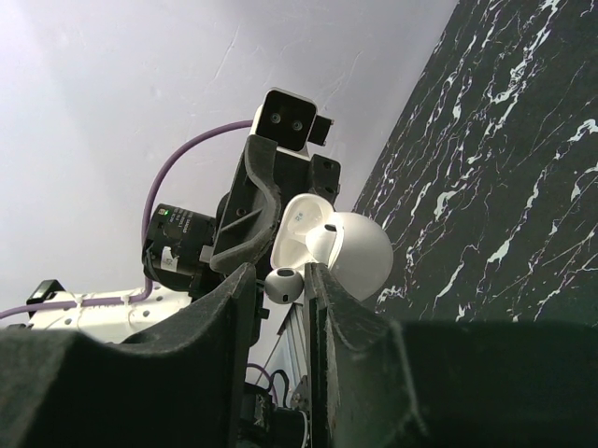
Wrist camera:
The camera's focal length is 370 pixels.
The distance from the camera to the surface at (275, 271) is 15.9 centimetres.
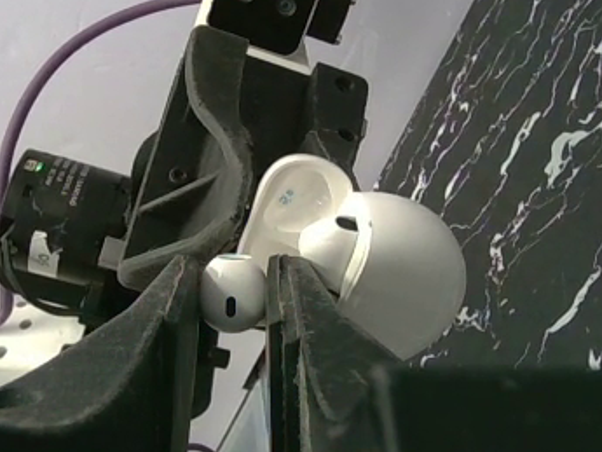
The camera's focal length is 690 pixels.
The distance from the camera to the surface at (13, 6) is 64.0 centimetres.
